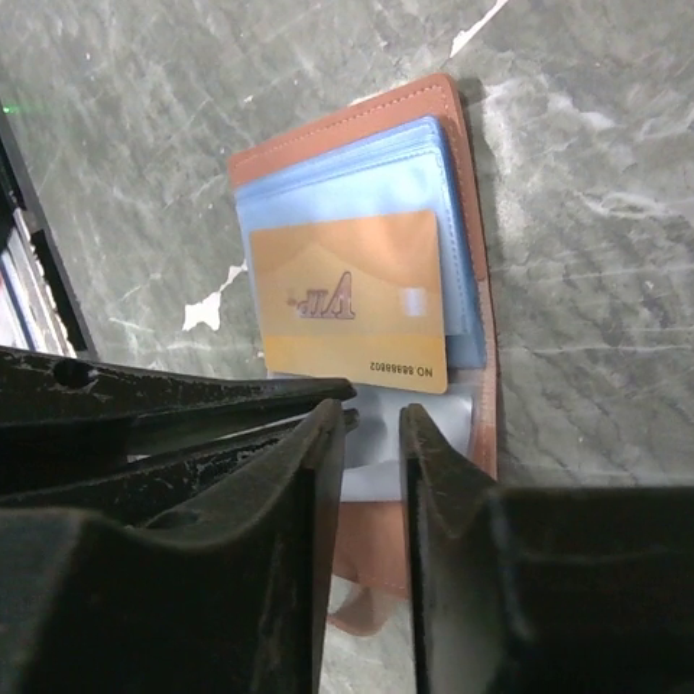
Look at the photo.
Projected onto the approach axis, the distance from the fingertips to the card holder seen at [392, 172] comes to 6.2 centimetres.
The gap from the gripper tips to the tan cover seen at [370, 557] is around 7.8 centimetres.
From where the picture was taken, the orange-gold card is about 18.5 centimetres away.
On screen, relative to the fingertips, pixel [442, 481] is lower.
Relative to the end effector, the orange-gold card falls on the left.
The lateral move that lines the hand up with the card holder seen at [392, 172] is 0.3 centimetres right.
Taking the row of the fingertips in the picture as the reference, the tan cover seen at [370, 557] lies below it.
